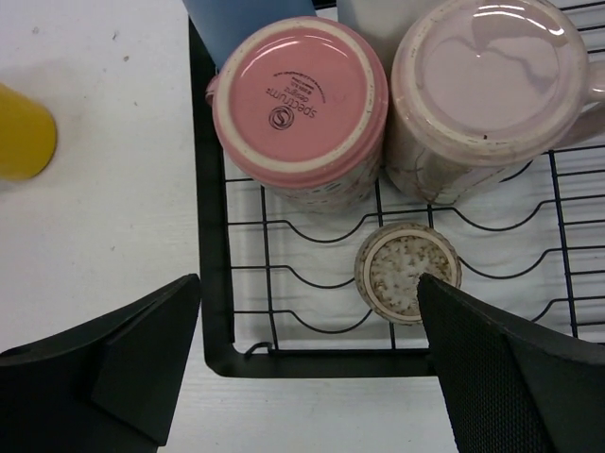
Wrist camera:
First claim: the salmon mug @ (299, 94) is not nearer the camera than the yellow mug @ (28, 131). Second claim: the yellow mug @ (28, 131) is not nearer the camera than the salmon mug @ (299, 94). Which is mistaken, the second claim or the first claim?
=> the first claim
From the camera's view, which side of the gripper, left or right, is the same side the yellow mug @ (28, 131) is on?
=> left
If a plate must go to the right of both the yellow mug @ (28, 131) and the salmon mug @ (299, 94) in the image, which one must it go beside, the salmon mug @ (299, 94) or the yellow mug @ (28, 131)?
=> the salmon mug
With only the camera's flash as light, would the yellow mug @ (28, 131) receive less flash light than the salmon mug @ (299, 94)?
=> yes
